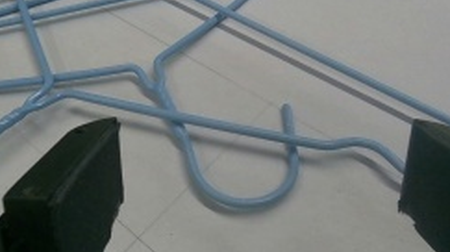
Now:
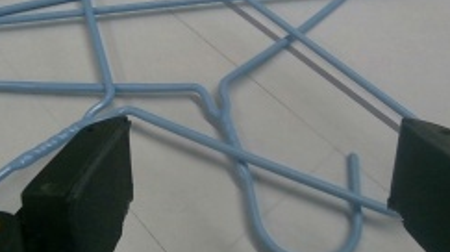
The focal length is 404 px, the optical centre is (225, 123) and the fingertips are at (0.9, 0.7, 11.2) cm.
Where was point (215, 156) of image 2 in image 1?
[154, 124]
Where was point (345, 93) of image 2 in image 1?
[276, 55]
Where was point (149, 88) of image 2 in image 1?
[86, 73]
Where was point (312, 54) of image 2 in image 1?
[242, 28]
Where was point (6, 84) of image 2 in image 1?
out of view
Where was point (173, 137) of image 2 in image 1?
[111, 111]
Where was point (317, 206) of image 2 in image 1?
[255, 154]
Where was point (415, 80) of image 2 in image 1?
[342, 37]
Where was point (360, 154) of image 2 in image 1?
[293, 104]
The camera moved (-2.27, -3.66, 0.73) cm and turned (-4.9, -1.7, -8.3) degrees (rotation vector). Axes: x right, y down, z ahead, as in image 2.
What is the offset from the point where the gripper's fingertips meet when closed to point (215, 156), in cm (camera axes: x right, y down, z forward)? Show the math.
Match in image 1: (154, 124)
Lens distortion: small
Without the rotation = (154, 124) rotated by (4.9, 1.7, 8.3) degrees = (169, 80)
Parallax in y = 80 - 156 = -76 px
Pixels from centre = 80 - 123 = -43 px
Depth = (focal length * move down - pixels from centre * move ahead) / parallax = (404 * (-3.66) - (-43) * 0.73) / (-76) = (-1478.64 - (-31.39)) / (-76) = -1447.25 / (-76) = 19.0 cm
Right of the camera = (x - centre x) * depth / focal length = (215 - 225) * 19.0 / 404 = -0.5 cm
Down from the camera = (y - centre y) * depth / focal length = (156 - 123) * 19.0 / 404 = 1.6 cm
Offset = (right, down, depth) - fingertips = (-0.5, 1.6, 19.0) - (0.9, 0.7, 11.2) = (-1.4, 0.9, 7.8) cm
Between the fingers? no
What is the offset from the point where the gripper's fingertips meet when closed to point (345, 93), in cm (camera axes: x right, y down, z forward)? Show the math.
Match in image 1: (276, 55)
Lens distortion: small
Without the rotation = (276, 55) rotated by (4.9, 1.7, 8.3) degrees = (301, 28)
Parallax in y = 28 - 93 = -65 px
Pixels from centre = 28 - 123 = -95 px
Depth = (focal length * move down - pixels from centre * move ahead) / parallax = (404 * (-3.66) - (-95) * 0.73) / (-65) = (-1478.64 - (-69.35)) / (-65) = -1409.29 / (-65) = 21.7 cm
Right of the camera = (x - centre x) * depth / focal length = (345 - 225) * 21.7 / 404 = 6.4 cm
Down from the camera = (y - centre y) * depth / focal length = (93 - 123) * 21.7 / 404 = -1.6 cm
Offset = (right, down, depth) - fingertips = (6.4, -1.6, 21.7) - (0.9, 0.7, 11.2) = (5.5, -2.3, 10.5) cm
Between the fingers? no
